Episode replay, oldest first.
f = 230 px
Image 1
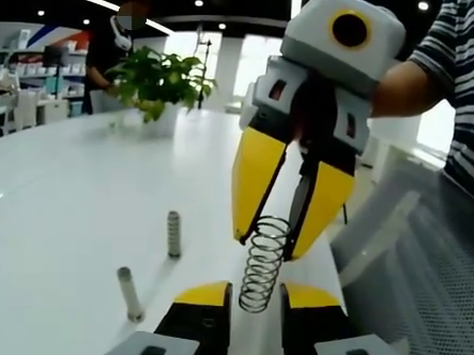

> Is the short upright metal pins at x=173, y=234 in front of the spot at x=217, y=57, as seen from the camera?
yes
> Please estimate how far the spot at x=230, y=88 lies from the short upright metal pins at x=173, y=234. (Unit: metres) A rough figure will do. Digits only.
5.0
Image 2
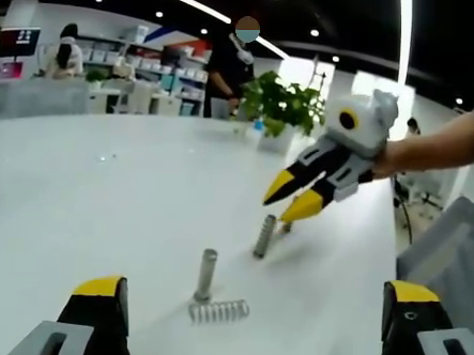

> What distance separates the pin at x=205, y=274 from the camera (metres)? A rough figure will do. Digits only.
0.2
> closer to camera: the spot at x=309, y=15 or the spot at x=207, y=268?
spot at x=207, y=268
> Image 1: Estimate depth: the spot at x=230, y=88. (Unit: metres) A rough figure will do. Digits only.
4.7
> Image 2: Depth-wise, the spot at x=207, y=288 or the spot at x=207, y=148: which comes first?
spot at x=207, y=288
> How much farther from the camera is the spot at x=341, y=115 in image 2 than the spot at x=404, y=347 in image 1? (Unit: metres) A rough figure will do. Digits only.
0.1
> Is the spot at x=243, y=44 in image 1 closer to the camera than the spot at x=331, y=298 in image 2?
no
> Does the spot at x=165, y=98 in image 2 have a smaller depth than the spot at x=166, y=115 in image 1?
no
